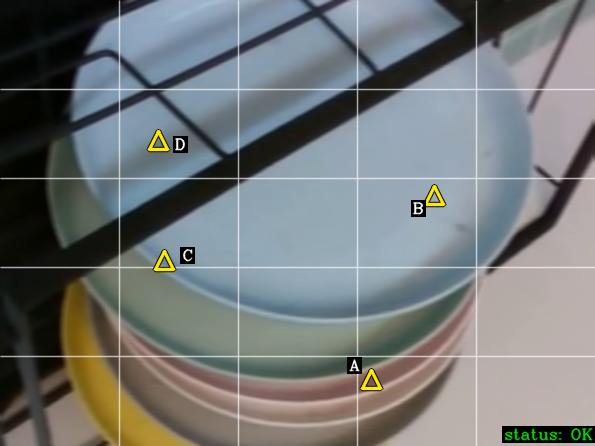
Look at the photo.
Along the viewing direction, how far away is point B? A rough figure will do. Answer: around 15 inches
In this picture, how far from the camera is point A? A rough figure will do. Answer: around 15 inches
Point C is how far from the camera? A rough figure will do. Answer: around 14 inches
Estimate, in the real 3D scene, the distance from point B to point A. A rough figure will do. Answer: around 3 inches
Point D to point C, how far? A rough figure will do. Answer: around 2 inches
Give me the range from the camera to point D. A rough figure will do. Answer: around 15 inches
